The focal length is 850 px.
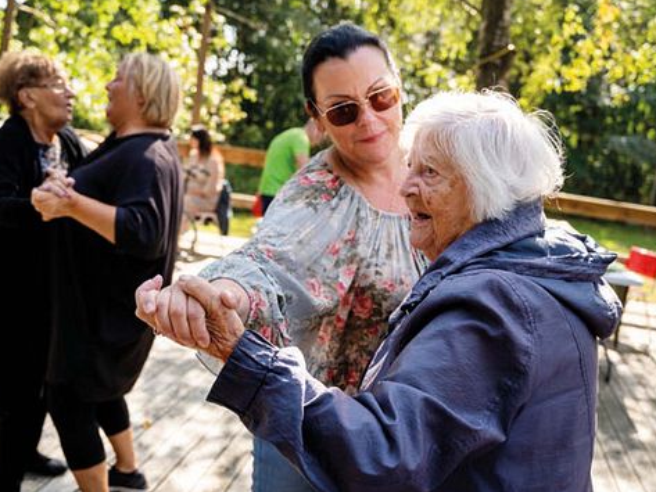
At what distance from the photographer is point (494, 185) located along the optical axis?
4.22 feet

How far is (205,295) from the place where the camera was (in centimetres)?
117

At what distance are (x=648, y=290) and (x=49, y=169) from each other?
6770mm

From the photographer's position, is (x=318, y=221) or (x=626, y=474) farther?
(x=626, y=474)

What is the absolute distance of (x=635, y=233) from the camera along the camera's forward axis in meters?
24.9

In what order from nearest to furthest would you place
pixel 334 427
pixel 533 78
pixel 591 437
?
1. pixel 334 427
2. pixel 591 437
3. pixel 533 78

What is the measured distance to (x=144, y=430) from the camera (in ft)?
13.7

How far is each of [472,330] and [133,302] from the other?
6.03 feet

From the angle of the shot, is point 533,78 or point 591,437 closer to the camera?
point 591,437

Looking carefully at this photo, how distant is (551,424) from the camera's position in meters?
1.17

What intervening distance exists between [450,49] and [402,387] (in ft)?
41.2

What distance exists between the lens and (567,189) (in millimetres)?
25206

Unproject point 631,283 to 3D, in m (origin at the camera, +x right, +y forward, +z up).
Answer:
(1.96, 5.48, -0.24)

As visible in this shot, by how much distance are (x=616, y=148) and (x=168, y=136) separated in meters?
26.4

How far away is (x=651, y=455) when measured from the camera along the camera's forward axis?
4.59 meters

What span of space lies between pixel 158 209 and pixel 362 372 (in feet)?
3.63

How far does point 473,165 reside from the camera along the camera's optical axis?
130 cm

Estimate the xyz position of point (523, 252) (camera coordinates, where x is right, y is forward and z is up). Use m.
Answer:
(0.29, 1.25, -0.01)

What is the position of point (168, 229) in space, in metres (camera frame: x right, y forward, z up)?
(-0.53, 2.79, 0.05)

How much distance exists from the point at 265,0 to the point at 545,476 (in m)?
23.3

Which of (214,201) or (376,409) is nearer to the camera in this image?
(376,409)

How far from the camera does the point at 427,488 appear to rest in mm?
1059

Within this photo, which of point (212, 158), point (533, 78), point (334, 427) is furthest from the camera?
point (533, 78)
